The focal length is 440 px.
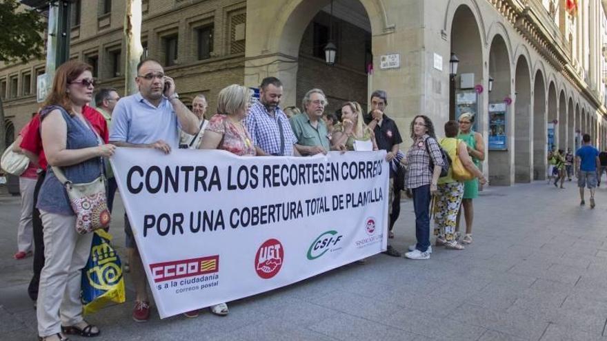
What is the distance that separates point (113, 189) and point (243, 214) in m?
1.63

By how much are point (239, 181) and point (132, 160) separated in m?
0.92

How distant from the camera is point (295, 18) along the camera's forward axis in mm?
14562

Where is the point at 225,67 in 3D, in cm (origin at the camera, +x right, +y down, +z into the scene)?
(-323, -427, 1797)

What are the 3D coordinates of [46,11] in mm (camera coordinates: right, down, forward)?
(-4364, -2706, 7391)

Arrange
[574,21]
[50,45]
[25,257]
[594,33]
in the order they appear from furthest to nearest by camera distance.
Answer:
[594,33] → [574,21] → [50,45] → [25,257]

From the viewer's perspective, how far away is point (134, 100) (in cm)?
338

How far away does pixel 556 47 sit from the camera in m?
27.3

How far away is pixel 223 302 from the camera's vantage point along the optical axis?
11.7 feet

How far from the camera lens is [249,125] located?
166 inches

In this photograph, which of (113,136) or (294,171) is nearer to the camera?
(113,136)

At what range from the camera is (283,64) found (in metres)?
14.7

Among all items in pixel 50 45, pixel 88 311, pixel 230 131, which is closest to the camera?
pixel 88 311

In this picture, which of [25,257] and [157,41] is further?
[157,41]

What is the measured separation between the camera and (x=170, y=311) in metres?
3.24

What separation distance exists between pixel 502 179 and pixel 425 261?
621 inches

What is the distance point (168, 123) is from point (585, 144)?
1305 cm

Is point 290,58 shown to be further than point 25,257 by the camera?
Yes

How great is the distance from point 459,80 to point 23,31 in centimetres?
1740

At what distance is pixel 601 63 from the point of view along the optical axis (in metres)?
57.6

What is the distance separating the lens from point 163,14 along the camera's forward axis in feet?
68.8

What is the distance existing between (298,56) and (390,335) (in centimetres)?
1365

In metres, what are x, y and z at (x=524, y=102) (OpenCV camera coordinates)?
(11.81, -3.61, 23.25)
